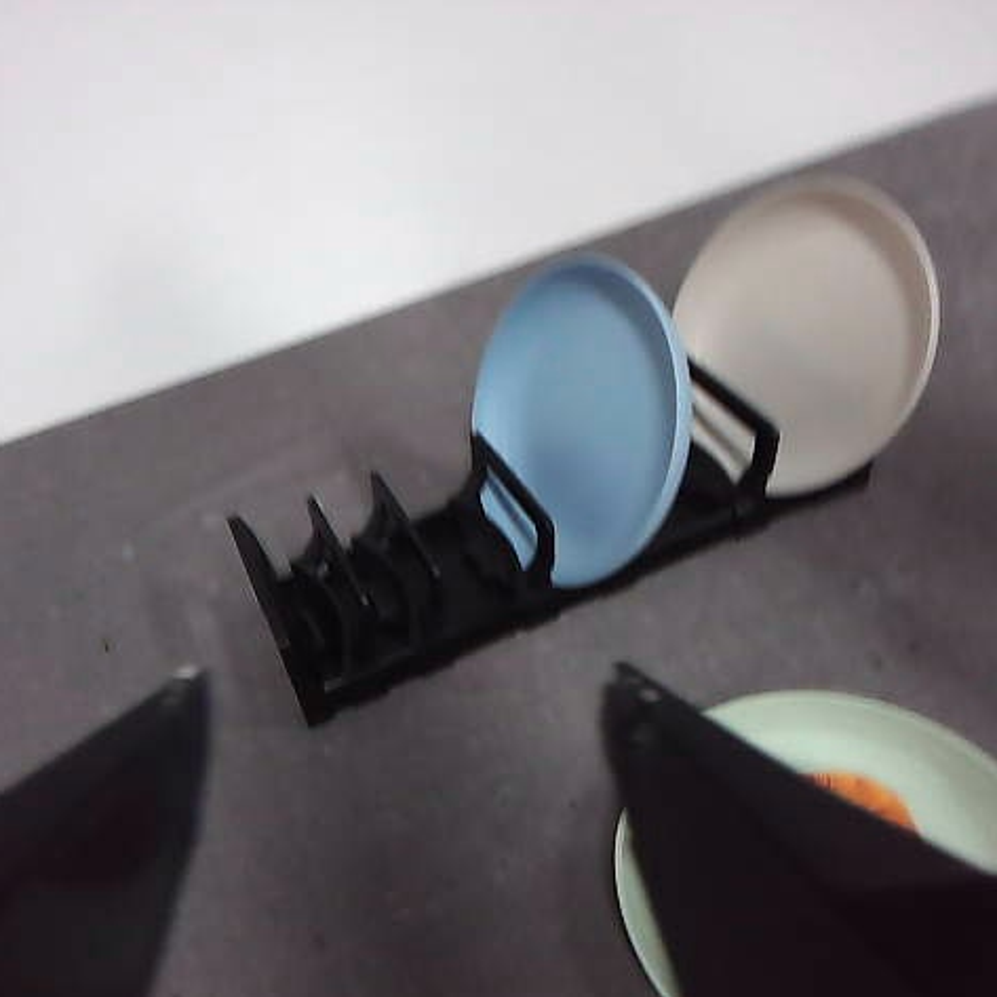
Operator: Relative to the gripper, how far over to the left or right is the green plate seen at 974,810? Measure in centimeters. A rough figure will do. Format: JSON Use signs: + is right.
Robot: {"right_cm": 27}
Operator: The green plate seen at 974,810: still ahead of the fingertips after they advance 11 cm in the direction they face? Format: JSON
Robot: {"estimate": true}
